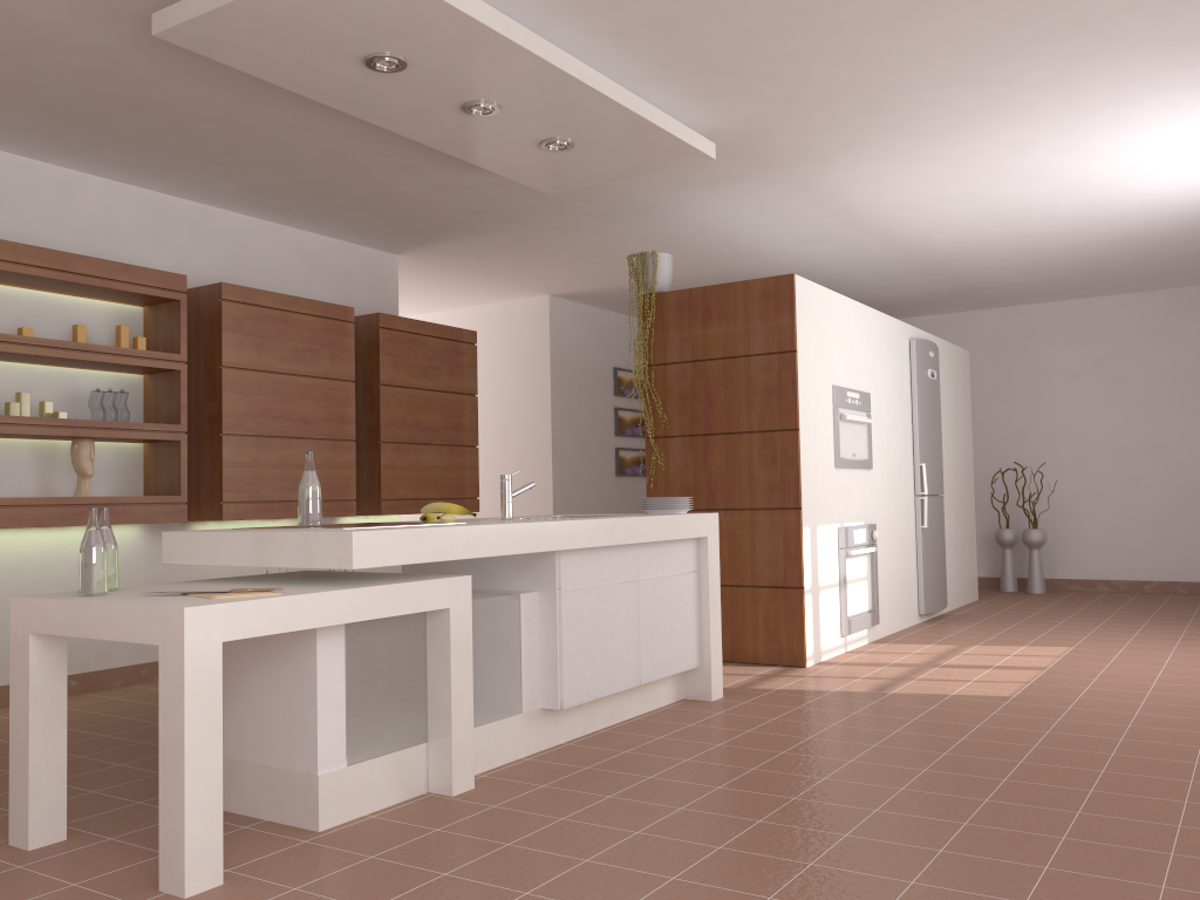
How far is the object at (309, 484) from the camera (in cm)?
316.8
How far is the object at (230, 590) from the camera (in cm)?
267.6
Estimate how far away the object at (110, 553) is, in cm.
286.6
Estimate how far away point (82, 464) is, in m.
4.68
